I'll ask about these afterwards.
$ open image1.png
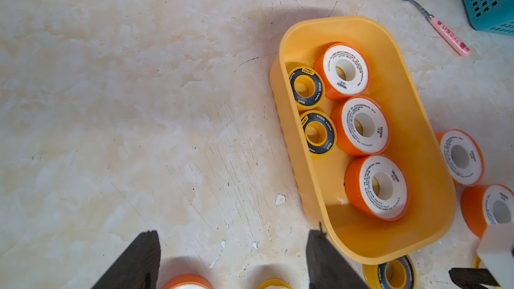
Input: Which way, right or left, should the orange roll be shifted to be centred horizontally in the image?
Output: left
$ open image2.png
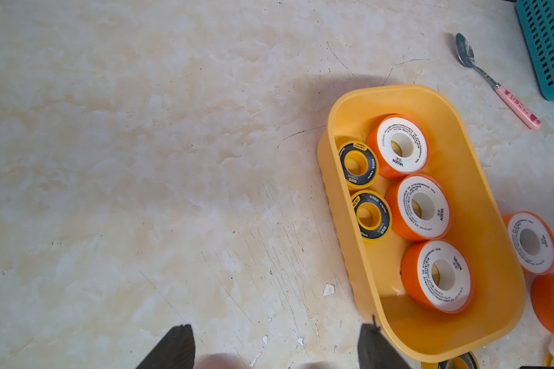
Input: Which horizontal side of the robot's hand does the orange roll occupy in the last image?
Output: right
